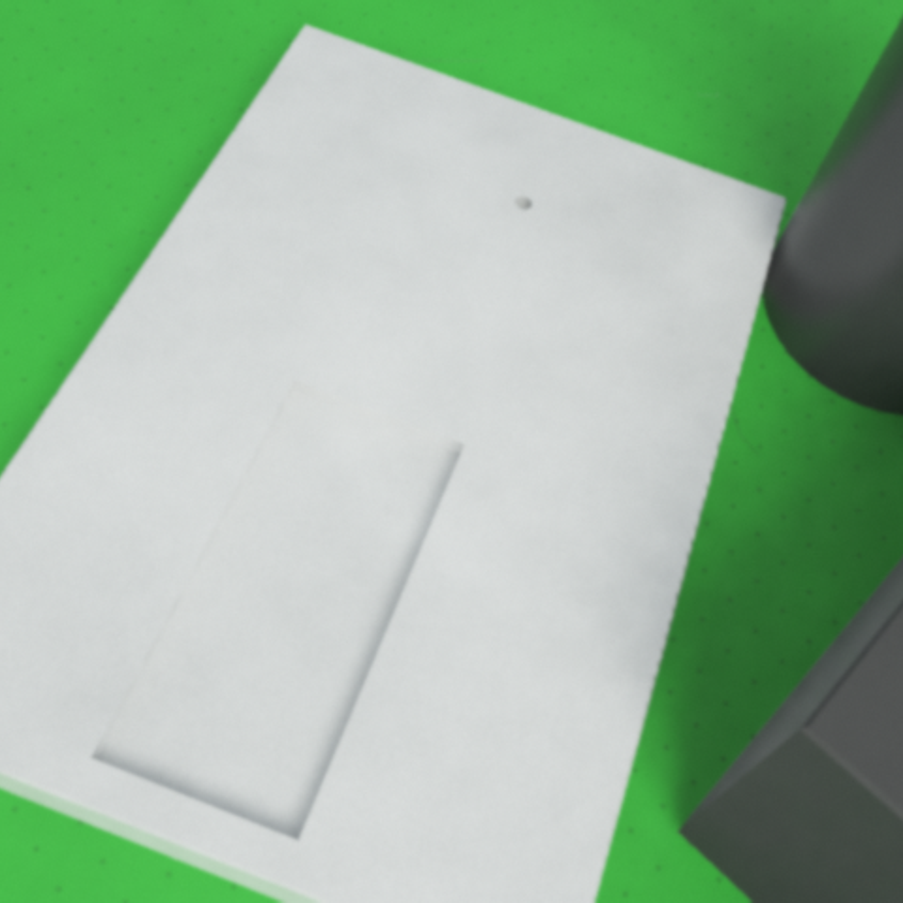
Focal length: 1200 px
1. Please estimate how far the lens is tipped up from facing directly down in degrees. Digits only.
32
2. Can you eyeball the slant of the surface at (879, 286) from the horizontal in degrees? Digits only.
90
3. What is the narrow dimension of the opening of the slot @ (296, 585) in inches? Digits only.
1.6
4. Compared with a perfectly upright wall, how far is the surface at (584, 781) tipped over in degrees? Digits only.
90
